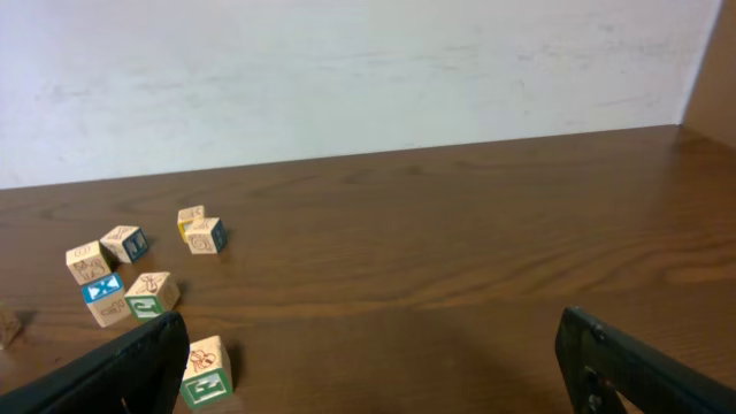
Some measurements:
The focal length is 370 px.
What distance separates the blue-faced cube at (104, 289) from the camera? around 327 mm
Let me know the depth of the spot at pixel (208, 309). around 340 mm
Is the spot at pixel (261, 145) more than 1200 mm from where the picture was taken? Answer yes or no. no
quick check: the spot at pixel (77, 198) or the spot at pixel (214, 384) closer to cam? the spot at pixel (214, 384)
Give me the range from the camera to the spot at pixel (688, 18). around 538 mm
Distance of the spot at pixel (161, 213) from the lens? around 500 mm
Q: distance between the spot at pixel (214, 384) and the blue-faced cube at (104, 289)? around 155 mm
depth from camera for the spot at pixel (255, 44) around 518 mm
